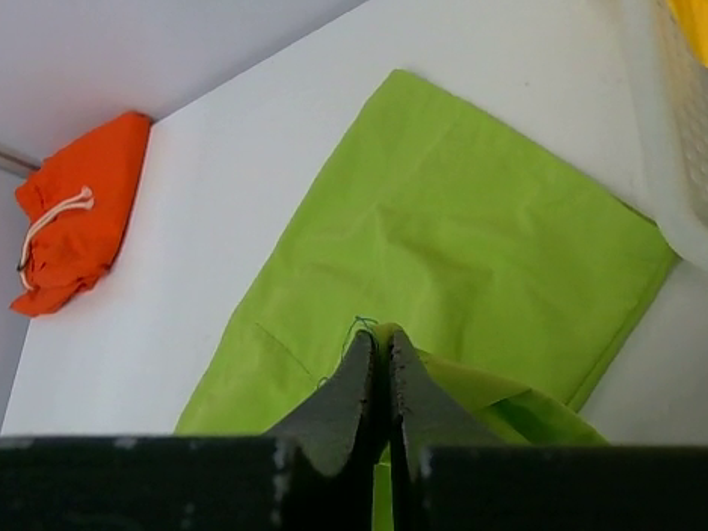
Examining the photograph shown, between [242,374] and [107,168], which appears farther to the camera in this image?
[107,168]

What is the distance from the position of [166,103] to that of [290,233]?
0.391 meters

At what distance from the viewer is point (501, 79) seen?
465 mm

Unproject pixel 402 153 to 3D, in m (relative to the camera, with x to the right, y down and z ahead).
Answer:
(0.042, -0.097, 0.505)

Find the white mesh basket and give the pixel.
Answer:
(681, 201)

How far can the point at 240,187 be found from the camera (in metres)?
0.664

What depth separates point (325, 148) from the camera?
585mm

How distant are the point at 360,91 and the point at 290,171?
10.7cm

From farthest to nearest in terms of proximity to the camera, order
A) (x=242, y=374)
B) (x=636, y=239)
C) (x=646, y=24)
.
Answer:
(x=242, y=374)
(x=636, y=239)
(x=646, y=24)

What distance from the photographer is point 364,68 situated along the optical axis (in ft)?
1.920

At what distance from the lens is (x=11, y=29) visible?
0.719 meters

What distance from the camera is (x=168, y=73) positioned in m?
0.772

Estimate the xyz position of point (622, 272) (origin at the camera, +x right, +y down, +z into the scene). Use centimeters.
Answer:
(15.9, 0.3, 34.1)

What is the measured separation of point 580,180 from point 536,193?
3.2cm

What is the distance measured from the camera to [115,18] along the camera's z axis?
2.247 feet

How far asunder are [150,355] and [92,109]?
406mm

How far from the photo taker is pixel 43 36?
2.381 feet

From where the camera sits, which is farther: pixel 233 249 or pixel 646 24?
pixel 233 249
